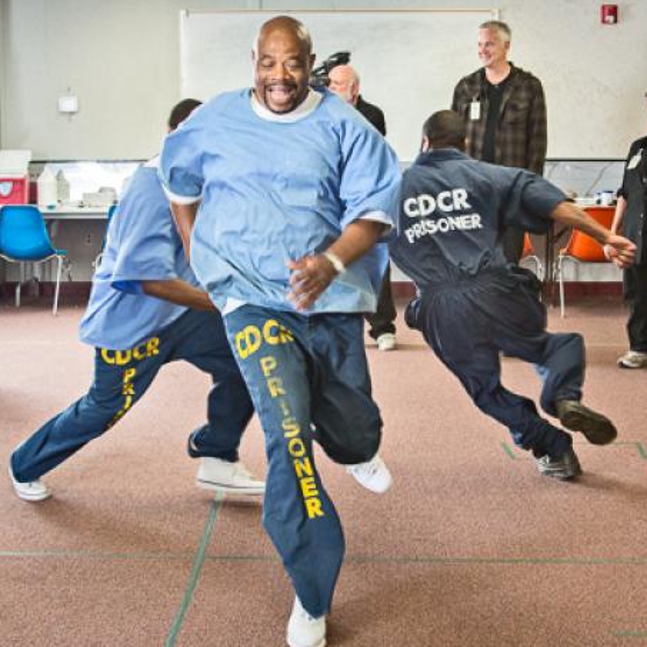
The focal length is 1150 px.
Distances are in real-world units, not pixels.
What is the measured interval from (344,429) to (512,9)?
320 inches

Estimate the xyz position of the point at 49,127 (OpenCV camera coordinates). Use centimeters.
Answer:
(-255, -182, 1059)

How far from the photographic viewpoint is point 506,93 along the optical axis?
6.86m

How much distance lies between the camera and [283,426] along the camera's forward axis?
281cm

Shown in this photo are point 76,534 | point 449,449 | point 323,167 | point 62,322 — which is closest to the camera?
point 323,167

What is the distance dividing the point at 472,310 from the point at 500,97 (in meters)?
3.12

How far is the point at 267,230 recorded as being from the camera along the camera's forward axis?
284 centimetres

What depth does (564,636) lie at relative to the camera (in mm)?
2880

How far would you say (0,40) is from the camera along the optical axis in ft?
34.5

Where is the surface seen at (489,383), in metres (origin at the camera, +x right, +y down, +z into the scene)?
(0.59, 0.21, 4.14)

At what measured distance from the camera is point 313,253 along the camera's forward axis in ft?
9.37

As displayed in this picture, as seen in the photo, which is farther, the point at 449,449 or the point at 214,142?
the point at 449,449

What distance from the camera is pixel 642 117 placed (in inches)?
410

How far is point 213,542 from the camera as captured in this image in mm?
3579

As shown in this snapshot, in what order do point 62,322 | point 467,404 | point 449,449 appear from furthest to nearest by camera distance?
point 62,322 > point 467,404 > point 449,449

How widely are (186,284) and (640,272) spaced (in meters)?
4.08

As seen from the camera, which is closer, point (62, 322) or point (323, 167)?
point (323, 167)

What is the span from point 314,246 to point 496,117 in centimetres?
430

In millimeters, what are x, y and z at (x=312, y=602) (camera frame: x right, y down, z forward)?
(-28, 669, 2794)

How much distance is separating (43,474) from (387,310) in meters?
3.85

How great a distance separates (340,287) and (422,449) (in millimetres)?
2100

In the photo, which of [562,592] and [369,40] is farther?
[369,40]

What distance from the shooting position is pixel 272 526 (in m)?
2.82
